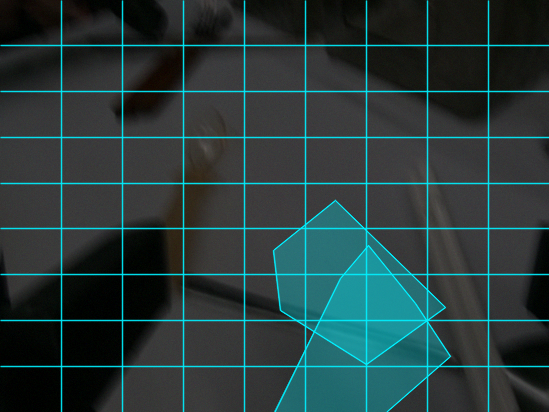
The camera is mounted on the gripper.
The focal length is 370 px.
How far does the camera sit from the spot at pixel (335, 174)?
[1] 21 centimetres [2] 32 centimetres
[1]
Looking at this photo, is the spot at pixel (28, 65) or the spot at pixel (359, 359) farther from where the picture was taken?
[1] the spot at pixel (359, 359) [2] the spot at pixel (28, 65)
[2]
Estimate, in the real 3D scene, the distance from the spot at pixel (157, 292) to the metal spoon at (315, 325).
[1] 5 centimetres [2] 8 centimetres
[2]
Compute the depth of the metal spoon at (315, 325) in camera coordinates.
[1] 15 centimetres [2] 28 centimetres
[1]
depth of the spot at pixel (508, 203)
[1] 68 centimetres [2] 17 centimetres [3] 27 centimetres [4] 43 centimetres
[2]
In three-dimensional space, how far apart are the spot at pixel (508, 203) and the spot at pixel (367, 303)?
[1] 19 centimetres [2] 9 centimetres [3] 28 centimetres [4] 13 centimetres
[2]
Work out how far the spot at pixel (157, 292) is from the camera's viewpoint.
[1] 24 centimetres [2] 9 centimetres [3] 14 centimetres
[2]
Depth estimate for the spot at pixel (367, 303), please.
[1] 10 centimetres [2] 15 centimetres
[2]
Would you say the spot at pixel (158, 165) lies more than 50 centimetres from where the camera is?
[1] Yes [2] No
[2]
